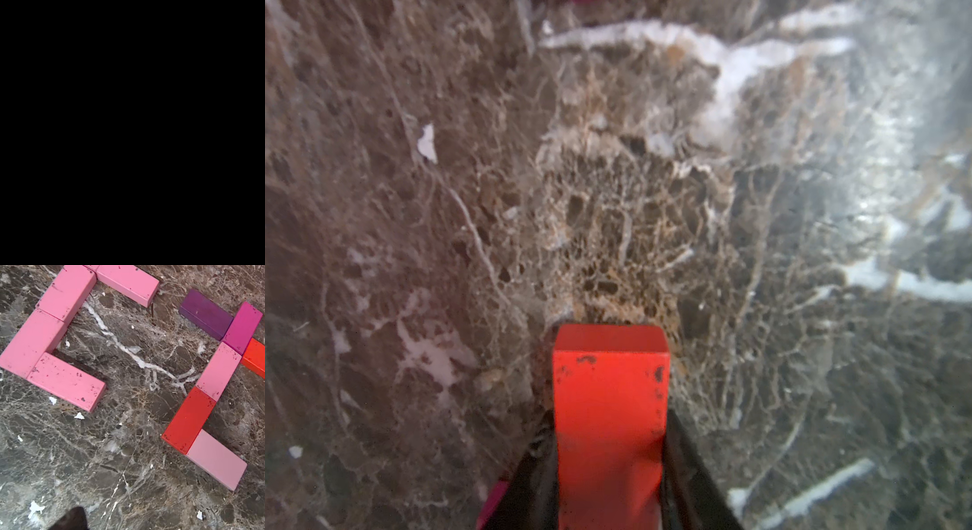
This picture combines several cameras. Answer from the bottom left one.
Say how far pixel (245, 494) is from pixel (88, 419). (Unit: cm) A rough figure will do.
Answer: About 18 cm apart.
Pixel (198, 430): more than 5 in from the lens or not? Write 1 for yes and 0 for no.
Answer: 1
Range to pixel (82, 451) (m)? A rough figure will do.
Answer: It's about 0.25 m away.
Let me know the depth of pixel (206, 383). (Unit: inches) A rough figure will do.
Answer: I'd estimate 10 in.
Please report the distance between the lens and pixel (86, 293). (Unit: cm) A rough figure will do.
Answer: Pixel (86, 293) sits about 27 cm away.
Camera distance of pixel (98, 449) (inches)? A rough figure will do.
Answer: 10 in from the camera.
